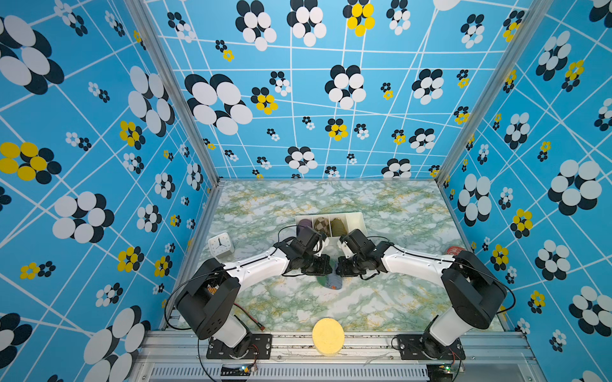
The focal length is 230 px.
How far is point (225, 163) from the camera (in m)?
1.19
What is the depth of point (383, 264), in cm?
63.4
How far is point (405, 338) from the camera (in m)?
0.76
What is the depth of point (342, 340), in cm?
73.7
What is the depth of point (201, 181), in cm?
114.7
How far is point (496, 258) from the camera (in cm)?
89.0
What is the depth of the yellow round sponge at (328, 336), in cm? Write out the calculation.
Actual size ≈ 10.2 cm
Edge pixels: (312, 336), (344, 336)
Size in the image = 344 - 312 = 32 px
Depth = focal length × actual size / size in the image = 230 × 10.2 / 32 = 73.3 cm
